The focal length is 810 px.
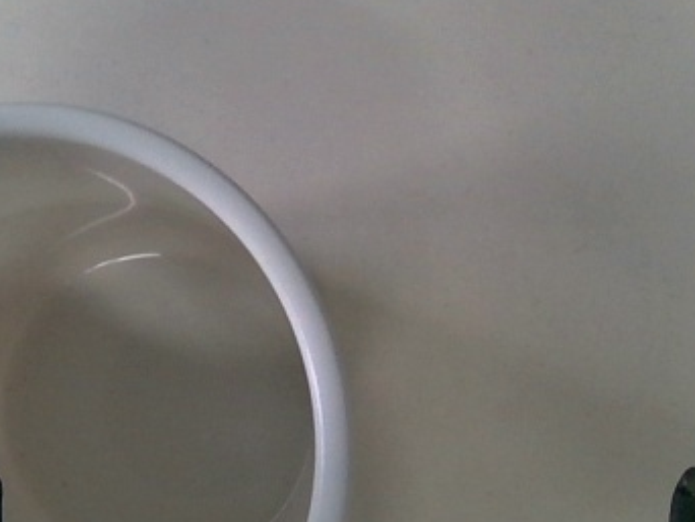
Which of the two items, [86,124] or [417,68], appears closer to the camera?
[86,124]

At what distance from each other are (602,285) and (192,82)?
0.11 metres

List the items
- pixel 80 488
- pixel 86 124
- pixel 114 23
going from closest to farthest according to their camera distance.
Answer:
pixel 86 124, pixel 80 488, pixel 114 23

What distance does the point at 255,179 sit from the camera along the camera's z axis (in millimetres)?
199

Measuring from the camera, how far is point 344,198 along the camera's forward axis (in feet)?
0.65

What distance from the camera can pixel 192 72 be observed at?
8.00 inches

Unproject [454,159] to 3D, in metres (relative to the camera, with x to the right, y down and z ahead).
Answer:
(0.025, -0.024, 0.199)

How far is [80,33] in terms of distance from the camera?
0.21 meters

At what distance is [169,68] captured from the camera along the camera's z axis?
0.20 metres

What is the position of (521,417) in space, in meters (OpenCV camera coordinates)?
(0.040, 0.036, 0.189)

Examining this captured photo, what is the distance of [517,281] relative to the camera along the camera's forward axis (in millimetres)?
194

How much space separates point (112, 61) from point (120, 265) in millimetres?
53

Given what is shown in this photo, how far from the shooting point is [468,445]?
7.40 inches

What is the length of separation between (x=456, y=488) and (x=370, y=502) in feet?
0.07

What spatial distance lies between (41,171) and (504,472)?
0.398ft

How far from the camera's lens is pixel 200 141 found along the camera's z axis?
200mm

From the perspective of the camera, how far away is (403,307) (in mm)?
193

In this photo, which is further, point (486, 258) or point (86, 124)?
point (486, 258)

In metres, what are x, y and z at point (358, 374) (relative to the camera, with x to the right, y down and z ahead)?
(0.002, 0.027, 0.191)

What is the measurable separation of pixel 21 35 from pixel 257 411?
115mm

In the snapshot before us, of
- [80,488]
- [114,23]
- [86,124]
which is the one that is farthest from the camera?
[114,23]

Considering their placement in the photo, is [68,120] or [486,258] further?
[486,258]

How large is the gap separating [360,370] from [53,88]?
0.11 metres
